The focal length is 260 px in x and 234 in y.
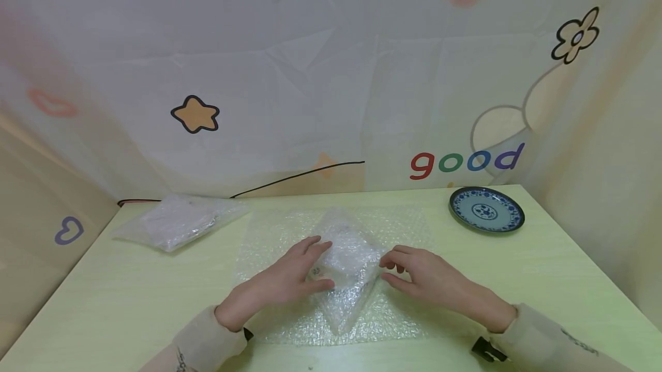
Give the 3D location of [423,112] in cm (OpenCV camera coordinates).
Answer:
(19.8, -17.0, 54.6)

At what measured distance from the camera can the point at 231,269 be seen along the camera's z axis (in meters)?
0.51

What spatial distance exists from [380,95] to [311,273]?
39.6cm

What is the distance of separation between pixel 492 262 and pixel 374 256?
0.22m

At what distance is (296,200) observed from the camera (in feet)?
2.15

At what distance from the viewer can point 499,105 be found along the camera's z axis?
0.54m

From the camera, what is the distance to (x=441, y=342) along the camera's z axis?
1.301ft

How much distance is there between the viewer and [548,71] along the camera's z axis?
0.49 metres

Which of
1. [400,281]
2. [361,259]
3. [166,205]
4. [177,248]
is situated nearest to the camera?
[400,281]

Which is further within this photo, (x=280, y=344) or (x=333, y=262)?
(x=333, y=262)

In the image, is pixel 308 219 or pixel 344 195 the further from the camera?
pixel 344 195

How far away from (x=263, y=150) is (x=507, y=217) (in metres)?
0.55

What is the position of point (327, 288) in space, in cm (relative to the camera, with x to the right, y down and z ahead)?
(0.1, 18.2, 42.8)

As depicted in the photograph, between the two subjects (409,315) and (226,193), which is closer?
(409,315)

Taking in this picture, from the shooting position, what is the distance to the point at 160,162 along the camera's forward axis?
57.4 centimetres

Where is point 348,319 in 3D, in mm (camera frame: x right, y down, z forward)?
(34, 235, 424)

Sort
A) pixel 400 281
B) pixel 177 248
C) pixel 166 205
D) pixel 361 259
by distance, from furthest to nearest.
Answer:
pixel 166 205 > pixel 177 248 > pixel 361 259 > pixel 400 281

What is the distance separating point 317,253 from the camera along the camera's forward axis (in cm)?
43.6

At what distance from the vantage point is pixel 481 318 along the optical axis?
337mm

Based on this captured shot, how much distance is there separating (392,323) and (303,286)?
0.16 meters

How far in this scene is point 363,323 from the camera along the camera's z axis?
1.392ft

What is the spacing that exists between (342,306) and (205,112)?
1.529ft

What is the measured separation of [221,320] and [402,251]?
0.28 meters
